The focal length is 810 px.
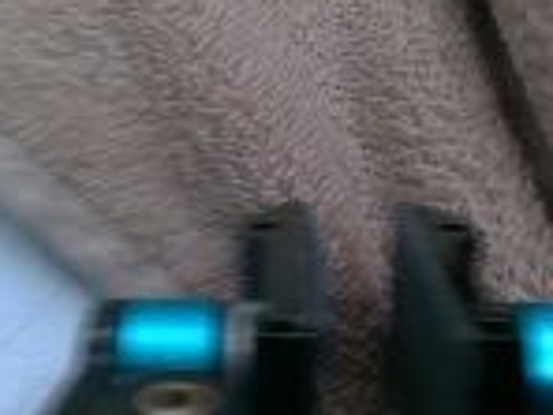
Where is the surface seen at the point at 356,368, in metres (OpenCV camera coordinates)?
(0.009, 0.019, 0.094)

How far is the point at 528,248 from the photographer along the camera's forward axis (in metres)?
0.102

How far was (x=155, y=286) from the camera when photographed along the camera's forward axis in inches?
3.72

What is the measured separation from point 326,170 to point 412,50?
2.9 centimetres

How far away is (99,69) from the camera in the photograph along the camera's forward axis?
10.2cm

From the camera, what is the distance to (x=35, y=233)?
98 millimetres

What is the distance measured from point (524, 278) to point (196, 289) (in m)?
0.040

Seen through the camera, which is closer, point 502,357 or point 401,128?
point 502,357

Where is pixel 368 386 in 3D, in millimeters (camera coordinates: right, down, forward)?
(11, 21, 93)

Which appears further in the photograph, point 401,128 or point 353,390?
point 401,128

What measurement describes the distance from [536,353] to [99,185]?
0.174ft

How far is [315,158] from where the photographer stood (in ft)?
0.339

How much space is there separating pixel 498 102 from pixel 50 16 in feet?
0.208

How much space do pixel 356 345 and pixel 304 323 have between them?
0.020 m

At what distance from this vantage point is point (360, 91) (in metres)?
0.118

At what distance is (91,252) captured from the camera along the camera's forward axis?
3.73 inches

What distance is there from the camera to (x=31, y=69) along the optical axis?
0.101 m

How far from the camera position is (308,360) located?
3.01 inches

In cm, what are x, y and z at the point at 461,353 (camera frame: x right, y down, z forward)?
(1.7, 1.4, 7.6)

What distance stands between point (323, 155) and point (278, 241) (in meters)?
0.020
